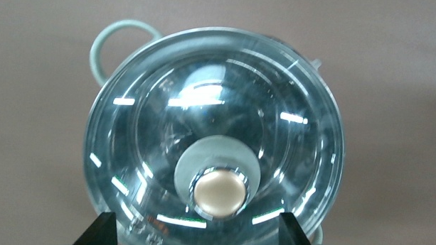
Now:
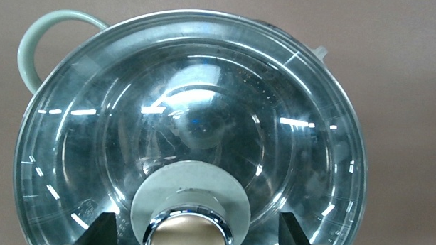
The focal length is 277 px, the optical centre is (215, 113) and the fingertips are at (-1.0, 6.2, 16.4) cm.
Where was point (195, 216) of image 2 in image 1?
[225, 172]
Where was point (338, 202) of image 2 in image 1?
[319, 186]
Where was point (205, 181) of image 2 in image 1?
[231, 150]
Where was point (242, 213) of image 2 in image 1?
[254, 178]
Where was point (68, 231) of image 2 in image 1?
[113, 188]
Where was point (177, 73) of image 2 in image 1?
[200, 72]
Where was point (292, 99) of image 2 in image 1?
[291, 98]
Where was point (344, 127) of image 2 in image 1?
[331, 124]
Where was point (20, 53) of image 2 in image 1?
[92, 53]
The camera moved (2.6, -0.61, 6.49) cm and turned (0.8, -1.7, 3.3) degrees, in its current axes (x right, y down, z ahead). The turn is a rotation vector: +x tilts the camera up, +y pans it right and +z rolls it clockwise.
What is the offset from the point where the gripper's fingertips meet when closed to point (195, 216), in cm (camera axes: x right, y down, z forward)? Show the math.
In image 1: (225, 172)
Lens distortion: small
Corrected for the turn = (225, 172) rotated by (-0.8, 1.7, -3.3) degrees = (237, 175)
Disparity in x = 237 − 195 = 42 px
Pixels from centre = 237 − 215 = 22 px
Depth = (focal length × move right − pixels from centre × move ahead) / disparity = (277 × 2.6 − 22 × 6.49) / 42 = (720.2 − 142.78) / 42 = 577.42 / 42 = 13.7 cm
Right of the camera = (x − centre x) × depth / focal length = (195 − 215) × 13.7 / 277 = -1.0 cm
Down from the camera = (y − centre y) × depth / focal length = (216 − 113) × 13.7 / 277 = 5.1 cm
Offset = (right, down, depth) − fingertips = (-1.0, 5.1, 13.7) − (-1.0, 6.2, 16.4) = (0.0, -1.1, -2.7) cm
Would the fingertips close on that exact spot? maybe
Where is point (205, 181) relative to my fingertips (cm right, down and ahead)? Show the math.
In image 1: (231, 150)
Lens distortion: small
Corrected for the turn = (231, 150) rotated by (-0.8, 1.7, -3.3) degrees = (242, 153)
Disparity in x = 242 − 205 = 37 px
Pixels from centre = 242 − 215 = 27 px
Depth = (focal length × move right − pixels from centre × move ahead) / disparity = (277 × 2.6 − 27 × 6.49) / 37 = (720.2 − 175.23) / 37 = 544.97 / 37 = 14.7 cm
Right of the camera = (x − centre x) × depth / focal length = (205 − 215) × 14.7 / 277 = -0.5 cm
Down from the camera = (y − centre y) × depth / focal length = (181 − 113) × 14.7 / 277 = 3.6 cm
Offset = (right, down, depth) − fingertips = (-0.5, 3.6, 14.7) − (-1.0, 6.2, 16.4) = (0.5, -2.6, -1.7) cm
Would the fingertips close on that exact spot? no
